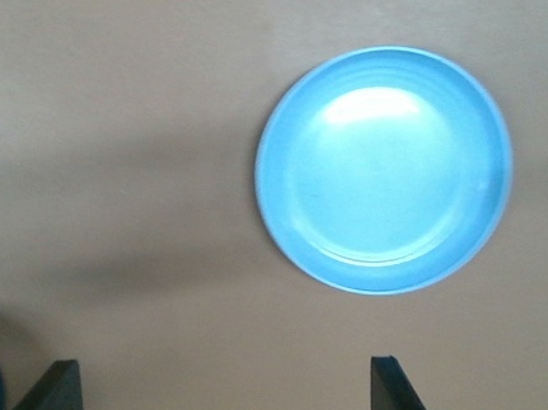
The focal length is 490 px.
Ignoring sideways offset, the light-blue plate @ (384, 163) is ahead of the fingertips along the gripper's pointing direction by 24.2 cm.
The end effector points straight at the light-blue plate @ (384, 163) after shifting 11.5 cm right and 5.2 cm up.
